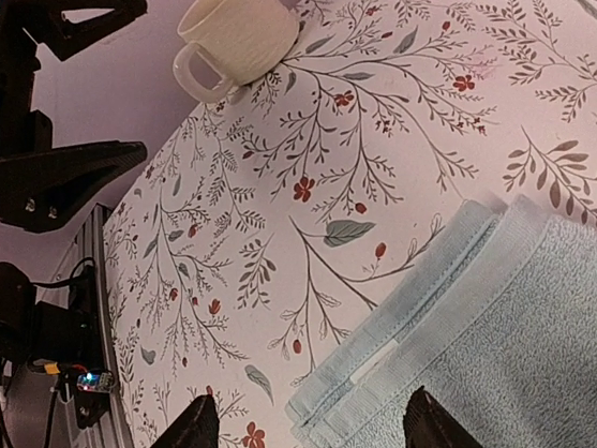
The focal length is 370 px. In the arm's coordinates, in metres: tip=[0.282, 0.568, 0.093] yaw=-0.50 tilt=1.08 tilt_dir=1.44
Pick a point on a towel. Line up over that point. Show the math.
Towel: at (518, 320)
Going straight down, the gripper lands at: (399, 407)
Gap right in the picture ≈ 0.056 m
Gap up in the picture ≈ 0.026 m
Picture right, in the arm's axes = (cos(yaw), sin(yaw)) = (cos(-0.50), sin(-0.50)) = (0.878, -0.479)
Picture up, in the arm's axes = (-sin(yaw), cos(yaw)) = (0.479, 0.878)
Move = gap right × picture right + gap up × picture up = 0.056 × (0.878, -0.479) + 0.026 × (0.479, 0.878) = (0.062, -0.004) m
Goal = tip + move = (0.282, 0.568) + (0.062, -0.004) = (0.344, 0.564) m
Length of the move = √(0.062² + (-0.004)²) = 0.062 m
Lined up already (within 0.02 m)? 0.062 ≥ 0.02, so no
